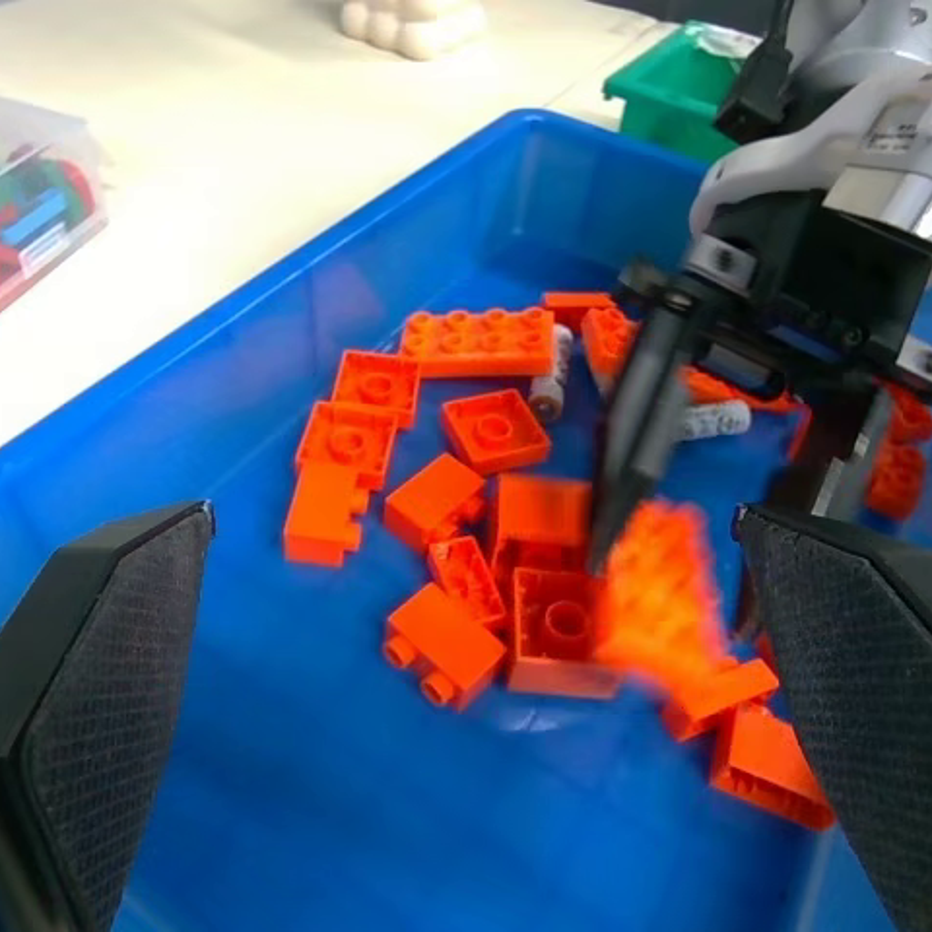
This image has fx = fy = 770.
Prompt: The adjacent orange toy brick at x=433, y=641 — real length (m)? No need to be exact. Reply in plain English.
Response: My estimate is 0.03 m.

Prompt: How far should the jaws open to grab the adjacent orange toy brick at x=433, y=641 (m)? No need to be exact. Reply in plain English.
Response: Maybe 0.02 m.

